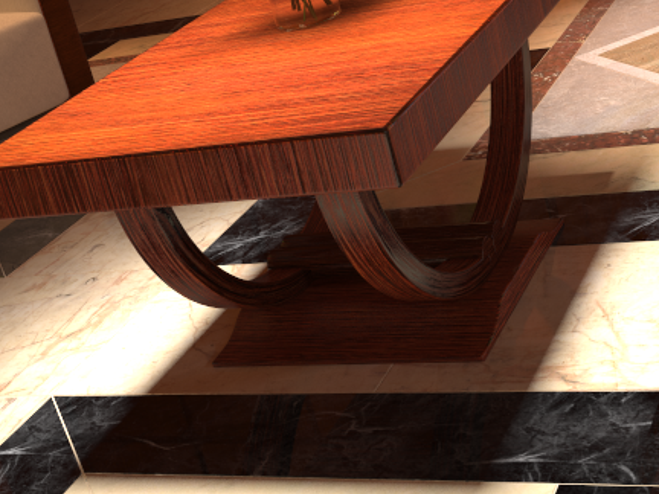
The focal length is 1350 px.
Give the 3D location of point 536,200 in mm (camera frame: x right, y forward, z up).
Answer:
(424, 2767, 95)

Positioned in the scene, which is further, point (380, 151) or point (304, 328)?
point (304, 328)

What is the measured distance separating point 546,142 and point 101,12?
11.0ft

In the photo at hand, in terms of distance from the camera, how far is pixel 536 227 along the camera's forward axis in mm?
2614

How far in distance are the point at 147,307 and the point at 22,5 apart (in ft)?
6.06

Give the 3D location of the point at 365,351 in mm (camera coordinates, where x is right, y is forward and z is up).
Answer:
(62, 2341, -176)

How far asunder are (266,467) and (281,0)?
0.79 meters

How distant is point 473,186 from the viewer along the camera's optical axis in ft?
9.59

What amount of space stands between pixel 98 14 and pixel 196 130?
418 centimetres

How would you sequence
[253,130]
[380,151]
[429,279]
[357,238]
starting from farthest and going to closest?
[429,279]
[357,238]
[253,130]
[380,151]

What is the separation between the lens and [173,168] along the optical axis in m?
1.88

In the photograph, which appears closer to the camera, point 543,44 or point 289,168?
point 289,168

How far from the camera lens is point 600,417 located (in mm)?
1984

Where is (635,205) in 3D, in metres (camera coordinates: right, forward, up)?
(0.59, 2.62, 0.08)

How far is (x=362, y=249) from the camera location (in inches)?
80.3

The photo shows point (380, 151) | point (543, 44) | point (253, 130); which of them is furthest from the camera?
point (543, 44)

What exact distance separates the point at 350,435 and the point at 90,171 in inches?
22.6

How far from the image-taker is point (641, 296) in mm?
2279

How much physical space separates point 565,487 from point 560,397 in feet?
0.76

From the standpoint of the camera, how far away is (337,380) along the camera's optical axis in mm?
2296

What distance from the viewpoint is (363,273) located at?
2.10 meters

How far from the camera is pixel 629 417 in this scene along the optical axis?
6.44 feet
